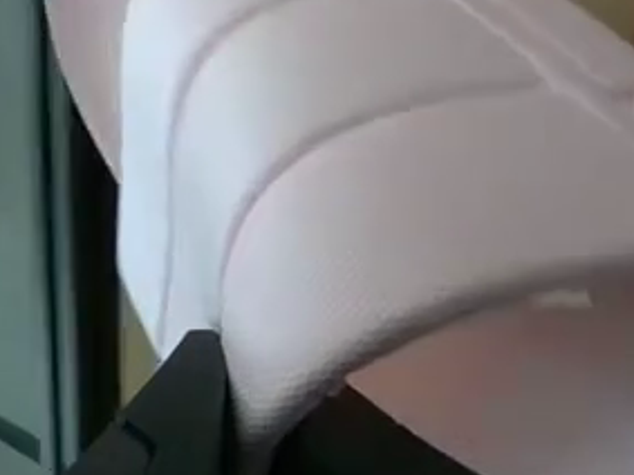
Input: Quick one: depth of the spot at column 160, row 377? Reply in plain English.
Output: 8.6 cm.
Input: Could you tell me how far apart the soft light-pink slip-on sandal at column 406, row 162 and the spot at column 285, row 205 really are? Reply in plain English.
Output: Best guess: 1.5 cm.
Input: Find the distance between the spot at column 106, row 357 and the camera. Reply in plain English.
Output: Roughly 23.0 cm from the viewpoint.
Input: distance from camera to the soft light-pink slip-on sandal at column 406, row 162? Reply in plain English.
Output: About 9.1 cm from the camera.
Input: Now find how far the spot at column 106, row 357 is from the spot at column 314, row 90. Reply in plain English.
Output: Around 15.8 cm.
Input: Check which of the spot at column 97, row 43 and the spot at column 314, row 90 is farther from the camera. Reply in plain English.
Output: The more distant is the spot at column 97, row 43.
